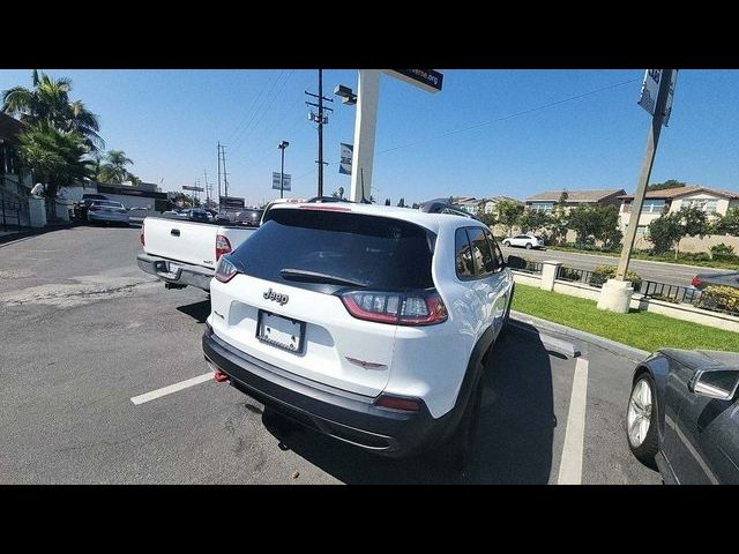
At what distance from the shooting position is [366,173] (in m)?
13.9

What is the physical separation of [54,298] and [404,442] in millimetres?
6520

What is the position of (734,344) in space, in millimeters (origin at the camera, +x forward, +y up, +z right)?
(5762, -1141, 6174)

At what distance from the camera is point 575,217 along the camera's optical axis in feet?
124

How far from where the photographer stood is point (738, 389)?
184 cm

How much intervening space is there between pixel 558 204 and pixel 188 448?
51.7 meters

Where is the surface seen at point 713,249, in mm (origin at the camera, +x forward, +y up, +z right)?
(31469, 2504, 31694)

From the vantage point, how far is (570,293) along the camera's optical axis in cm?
934

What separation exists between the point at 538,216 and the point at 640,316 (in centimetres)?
3881

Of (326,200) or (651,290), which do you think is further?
(651,290)

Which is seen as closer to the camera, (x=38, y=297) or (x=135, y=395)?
(x=135, y=395)

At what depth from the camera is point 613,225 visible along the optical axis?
36.0 m

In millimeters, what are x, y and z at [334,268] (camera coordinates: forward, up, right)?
(2070, 53, -214)

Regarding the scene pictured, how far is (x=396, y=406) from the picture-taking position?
1824 millimetres

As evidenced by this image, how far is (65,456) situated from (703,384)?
157 inches

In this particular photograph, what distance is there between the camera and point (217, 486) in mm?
2156

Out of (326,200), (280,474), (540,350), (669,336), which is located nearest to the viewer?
(280,474)

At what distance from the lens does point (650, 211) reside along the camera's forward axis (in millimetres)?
43812

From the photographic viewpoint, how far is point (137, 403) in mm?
2965

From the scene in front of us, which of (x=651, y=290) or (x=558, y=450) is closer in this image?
(x=558, y=450)

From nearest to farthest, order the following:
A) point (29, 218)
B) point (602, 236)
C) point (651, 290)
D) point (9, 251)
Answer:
point (9, 251) < point (651, 290) < point (29, 218) < point (602, 236)

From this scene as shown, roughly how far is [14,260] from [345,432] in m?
10.7

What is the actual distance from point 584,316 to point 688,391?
205 inches
